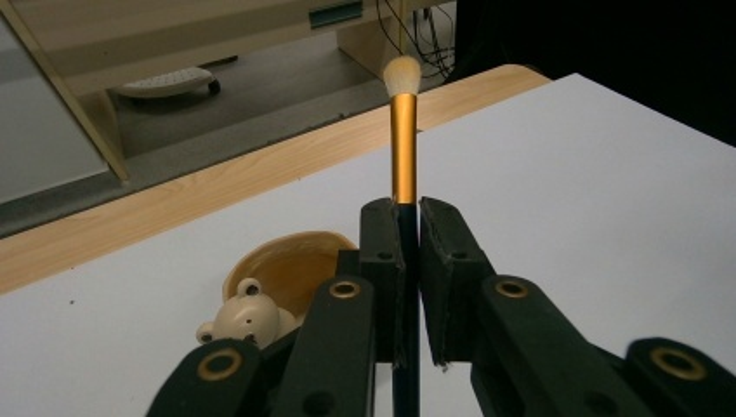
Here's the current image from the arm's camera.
Operator: Along the viewing direction, how far away is point [450, 353]? Use inches. Digits only.
Robot: 3.2
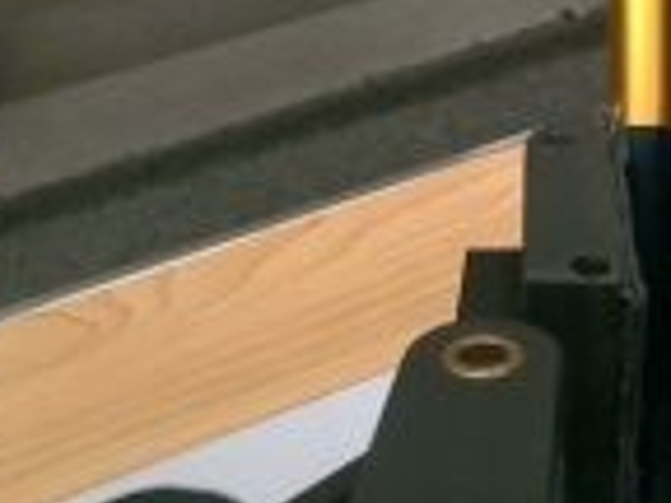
Operator: Along the viewing direction, how far away is point [81, 20]? Use inches. Digits only.
Robot: 64.3
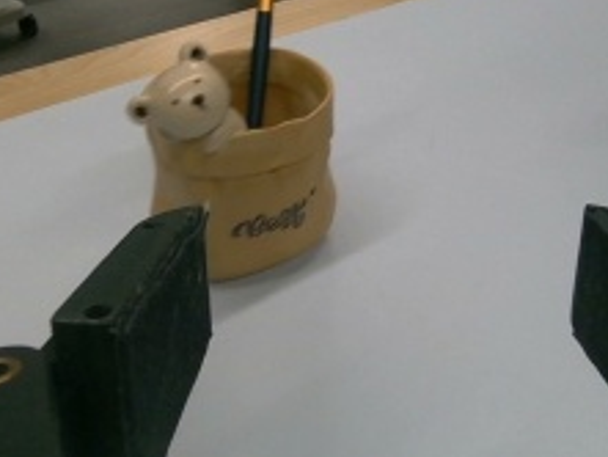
Operator: Along the viewing direction, how far away is point [26, 408]? Use inches. Digits only.
Robot: 2.5
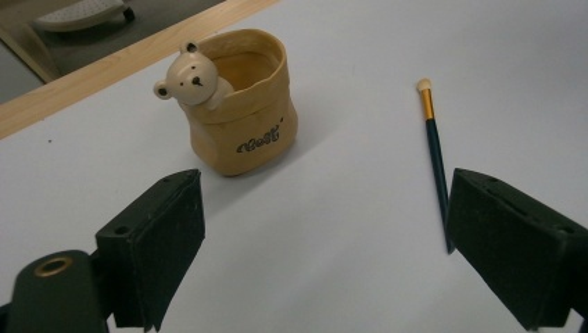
Operator: Along the viewing direction, how far away is point [53, 43]? Use inches. Digits only.
Robot: 58.9
